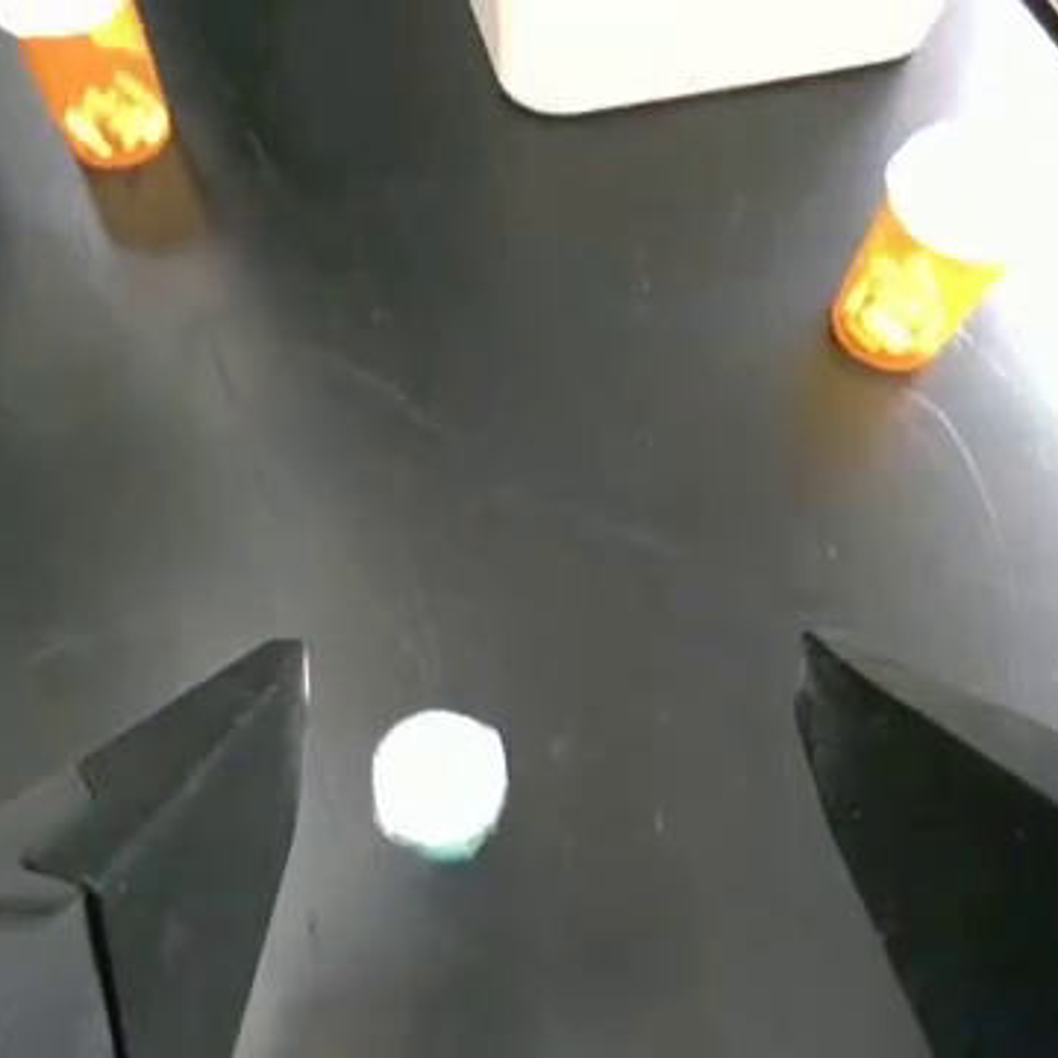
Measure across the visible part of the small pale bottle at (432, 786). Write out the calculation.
Physical span ≈ 2.8 cm
Edge pixels: (371, 786), (506, 786)
Apparent span = 506 − 371 = 135 px
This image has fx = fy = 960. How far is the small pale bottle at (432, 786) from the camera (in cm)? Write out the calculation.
Distance = focal length × physical span / apparent span = 960 × 2.8 / 135 = 19.9 cm
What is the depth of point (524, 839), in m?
0.255
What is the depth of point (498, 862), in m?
0.252
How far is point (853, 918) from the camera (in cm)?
24.7
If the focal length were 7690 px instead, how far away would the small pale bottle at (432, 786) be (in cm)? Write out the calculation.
Distance = focal length × physical span / apparent span = 7690 × 2.8 / 135 = 159.5 cm
